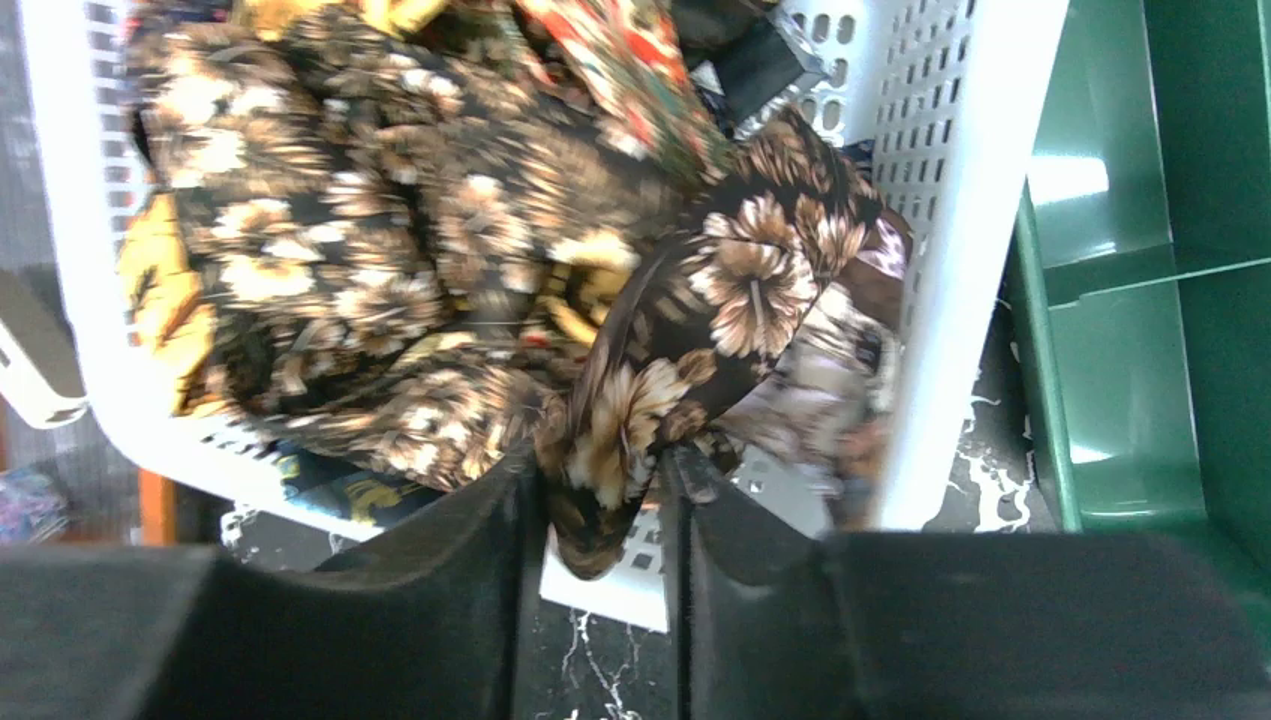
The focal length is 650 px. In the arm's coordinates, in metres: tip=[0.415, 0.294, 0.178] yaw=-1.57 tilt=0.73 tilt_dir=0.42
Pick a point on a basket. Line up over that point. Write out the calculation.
Basket: pixel (937, 63)
Spot straight below the gripper: (602, 443)
Gap right in the picture ≈ 0.070 m
Gap up in the picture ≈ 0.094 m
Picture right, in the arm's axes = (cos(yaw), sin(yaw)) = (cos(-1.57), sin(-1.57)) = (0.001, -1.000)
Picture up, in the arm's axes = (-sin(yaw), cos(yaw)) = (1.000, 0.001)
Move = gap right * picture right + gap up * picture up = 0.070 * (0.001, -1.000) + 0.094 * (1.000, 0.001) = (0.094, -0.070) m
Target = tip + move = (0.415, 0.294) + (0.094, -0.070) = (0.509, 0.224) m
Distance to move = sqrt(0.094^2 + (-0.070)^2) = 0.117 m
Lined up already (within 0.02 m)? 0.117 >= 0.02, so no
